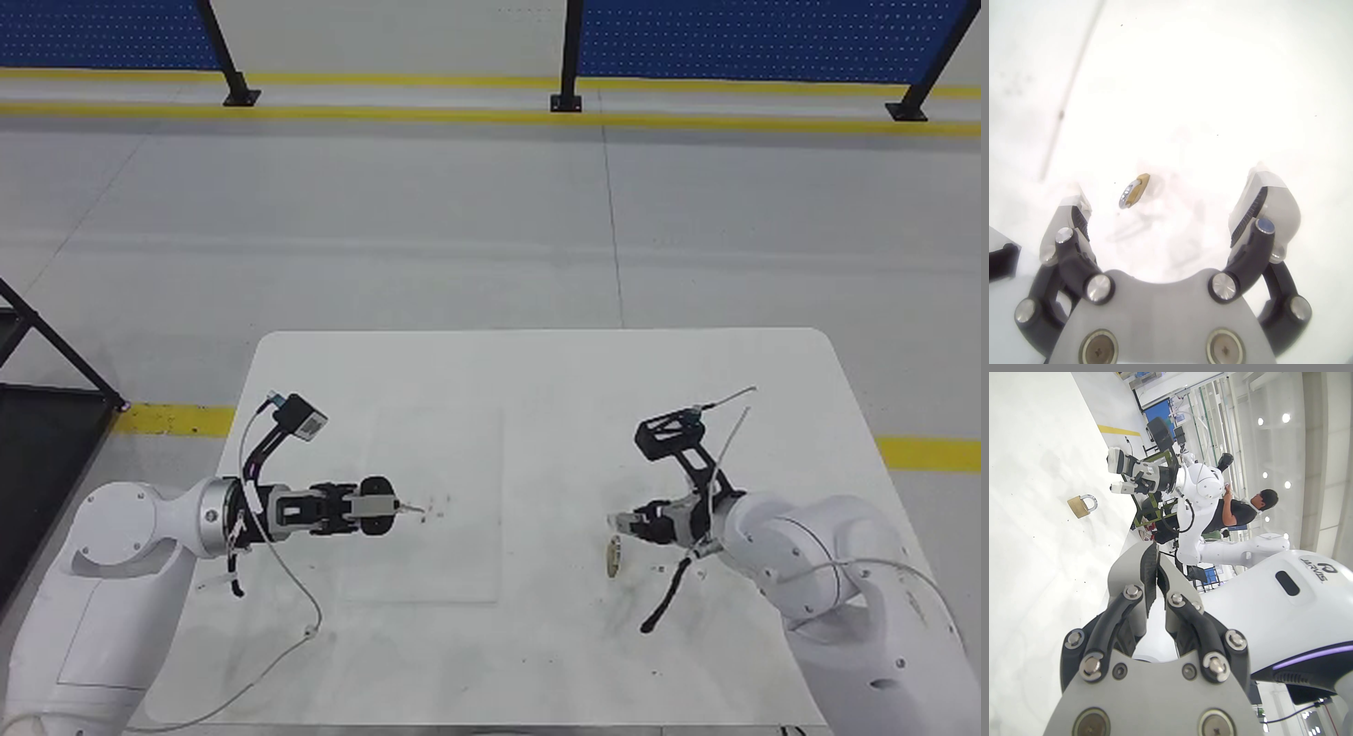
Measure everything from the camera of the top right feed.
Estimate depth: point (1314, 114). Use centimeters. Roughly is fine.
20 cm

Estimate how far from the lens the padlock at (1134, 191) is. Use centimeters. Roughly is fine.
19 cm

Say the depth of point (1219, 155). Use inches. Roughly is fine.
9 in

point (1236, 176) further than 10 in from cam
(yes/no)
no

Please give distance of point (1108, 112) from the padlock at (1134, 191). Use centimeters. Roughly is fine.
12 cm

